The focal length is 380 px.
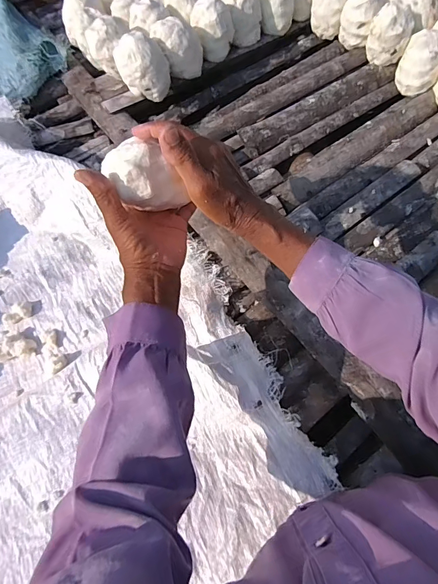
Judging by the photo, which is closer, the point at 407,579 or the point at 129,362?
the point at 407,579

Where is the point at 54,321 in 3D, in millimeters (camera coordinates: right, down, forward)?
(-241, 38, 597)

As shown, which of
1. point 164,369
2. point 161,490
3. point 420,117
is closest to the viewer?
point 161,490

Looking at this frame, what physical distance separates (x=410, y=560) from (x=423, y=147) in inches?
26.27

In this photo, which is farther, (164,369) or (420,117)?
(420,117)

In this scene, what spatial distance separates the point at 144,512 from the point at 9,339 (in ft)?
1.251

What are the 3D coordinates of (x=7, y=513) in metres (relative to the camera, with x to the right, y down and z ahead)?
(-0.252, 0.262, 0.522)

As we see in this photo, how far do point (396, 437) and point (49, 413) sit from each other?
434 millimetres

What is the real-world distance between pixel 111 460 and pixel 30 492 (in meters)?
0.271

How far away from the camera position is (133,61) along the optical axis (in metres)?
0.612

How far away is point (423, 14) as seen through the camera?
0.627m

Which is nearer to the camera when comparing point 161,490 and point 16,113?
point 161,490

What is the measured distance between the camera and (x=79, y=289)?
2.017ft

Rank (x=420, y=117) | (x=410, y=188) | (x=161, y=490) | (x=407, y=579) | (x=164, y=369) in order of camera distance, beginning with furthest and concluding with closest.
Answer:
(x=420, y=117) > (x=410, y=188) > (x=164, y=369) > (x=161, y=490) > (x=407, y=579)

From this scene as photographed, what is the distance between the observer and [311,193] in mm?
640

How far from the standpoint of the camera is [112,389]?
1.133ft

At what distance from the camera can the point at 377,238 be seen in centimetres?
58.9

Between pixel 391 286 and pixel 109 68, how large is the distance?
636mm

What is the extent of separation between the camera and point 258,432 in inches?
19.54

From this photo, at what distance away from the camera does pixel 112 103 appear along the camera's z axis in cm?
67.8

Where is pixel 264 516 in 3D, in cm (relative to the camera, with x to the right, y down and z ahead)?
(5.4, 24.5, 45.1)

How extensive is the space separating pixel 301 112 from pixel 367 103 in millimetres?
140

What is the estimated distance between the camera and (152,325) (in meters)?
0.378
